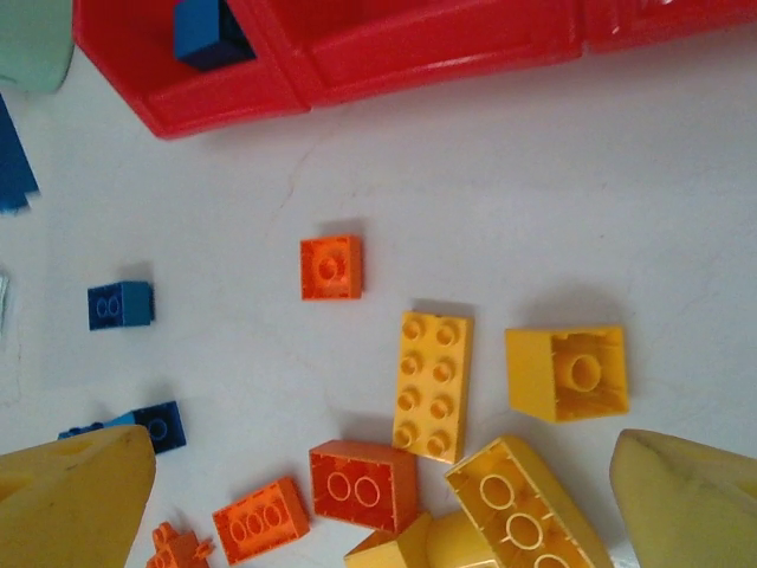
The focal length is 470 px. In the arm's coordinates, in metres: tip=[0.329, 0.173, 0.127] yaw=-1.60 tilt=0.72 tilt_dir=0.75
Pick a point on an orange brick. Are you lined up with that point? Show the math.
Orange brick: pixel (363, 482)
Where the gripper would land if it went straight down: (515, 378)
Error right in the picture: about -0.068 m
Error up in the picture: about -0.053 m
Picture right, in the arm's axes = (cos(yaw), sin(yaw)) = (cos(-1.60), sin(-1.60)) = (-0.029, -1.000)
Picture up, in the arm's axes = (-sin(yaw), cos(yaw)) = (1.000, -0.029)
Move = error right * picture right + error up * picture up = -0.068 * (-0.029, -1.000) + (-0.053) * (1.000, -0.029) = (-0.051, 0.070) m
New position = tip + move = (0.329, 0.173) + (-0.051, 0.070) = (0.278, 0.243) m
Length of the move = sqrt((-0.051)^2 + 0.070^2) = 0.087 m
Lined up (within 0.02 m)? 0.087 >= 0.02, so no
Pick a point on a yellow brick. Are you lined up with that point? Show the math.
Yellow brick: pixel (434, 342)
Where the gripper would land if it went straight down: (515, 378)
Error right in the picture: about -0.037 m
Error up in the picture: about 0.011 m
Picture right, in the arm's axes = (cos(yaw), sin(yaw)) = (cos(-1.60), sin(-1.60)) = (-0.029, -1.000)
Picture up, in the arm's axes = (-sin(yaw), cos(yaw)) = (1.000, -0.029)
Move = error right * picture right + error up * picture up = -0.037 * (-0.029, -1.000) + 0.011 * (1.000, -0.029) = (0.012, 0.037) m
New position = tip + move = (0.329, 0.173) + (0.012, 0.037) = (0.341, 0.210) m
Length of the move = sqrt(0.012^2 + 0.037^2) = 0.039 m
Lined up (within 0.02 m)? 0.039 >= 0.02, so no
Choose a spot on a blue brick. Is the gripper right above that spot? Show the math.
Blue brick: pixel (122, 304)
Where the gripper would land if it went straight down: (515, 378)
Error right in the picture: about -0.267 m
Error up in the picture: about 0.024 m
Picture right, in the arm's axes = (cos(yaw), sin(yaw)) = (cos(-1.60), sin(-1.60)) = (-0.029, -1.000)
Picture up, in the arm's axes = (-sin(yaw), cos(yaw)) = (1.000, -0.029)
Move = error right * picture right + error up * picture up = -0.267 * (-0.029, -1.000) + 0.024 * (1.000, -0.029) = (0.032, 0.266) m
New position = tip + move = (0.329, 0.173) + (0.032, 0.266) = (0.361, 0.439) m
Length of the move = sqrt(0.032^2 + 0.266^2) = 0.268 m
Lined up (within 0.02 m)? 0.268 >= 0.02, so no
